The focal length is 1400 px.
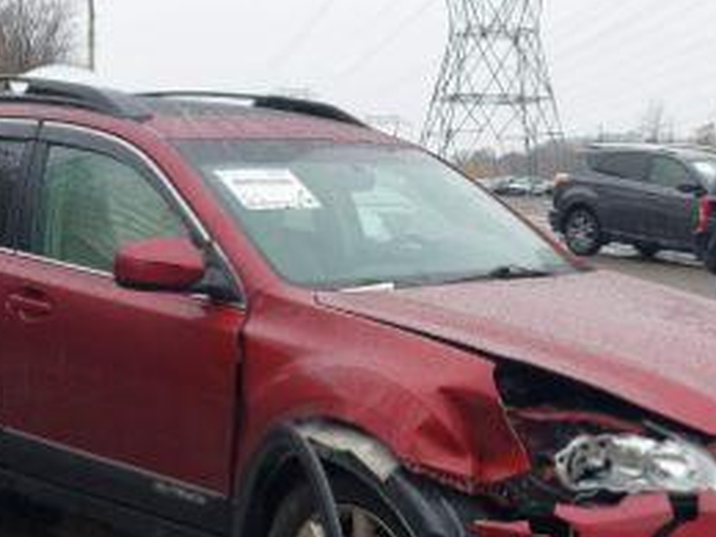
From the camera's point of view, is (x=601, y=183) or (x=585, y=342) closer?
(x=585, y=342)

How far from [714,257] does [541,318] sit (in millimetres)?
12050

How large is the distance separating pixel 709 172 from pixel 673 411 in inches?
682

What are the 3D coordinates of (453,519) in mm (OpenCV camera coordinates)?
(238, 628, 3475)

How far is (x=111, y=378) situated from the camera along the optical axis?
15.0 feet

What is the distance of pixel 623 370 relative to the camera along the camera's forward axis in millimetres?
3678

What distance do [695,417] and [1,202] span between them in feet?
9.15

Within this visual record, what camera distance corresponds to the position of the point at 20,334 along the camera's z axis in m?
4.91

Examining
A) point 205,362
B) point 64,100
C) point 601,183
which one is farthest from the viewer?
point 601,183

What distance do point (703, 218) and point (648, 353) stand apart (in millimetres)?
12374

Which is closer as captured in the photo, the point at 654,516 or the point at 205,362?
the point at 654,516

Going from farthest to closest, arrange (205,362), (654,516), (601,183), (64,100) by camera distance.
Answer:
1. (601,183)
2. (64,100)
3. (205,362)
4. (654,516)

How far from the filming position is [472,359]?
12.1ft

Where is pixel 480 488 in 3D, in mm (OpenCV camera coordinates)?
(306, 549, 3462)

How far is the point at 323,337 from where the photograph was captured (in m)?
4.02

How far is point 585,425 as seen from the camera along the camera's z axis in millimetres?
3636

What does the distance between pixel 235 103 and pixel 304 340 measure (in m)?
1.74

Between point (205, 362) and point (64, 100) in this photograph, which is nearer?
point (205, 362)

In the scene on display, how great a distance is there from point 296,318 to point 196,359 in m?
0.39

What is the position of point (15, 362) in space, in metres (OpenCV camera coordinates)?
(-1.19, 0.33, 4.94)

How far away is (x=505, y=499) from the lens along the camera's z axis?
345 centimetres

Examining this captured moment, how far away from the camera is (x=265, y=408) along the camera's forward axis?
4.06m

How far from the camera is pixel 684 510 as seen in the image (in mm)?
3353
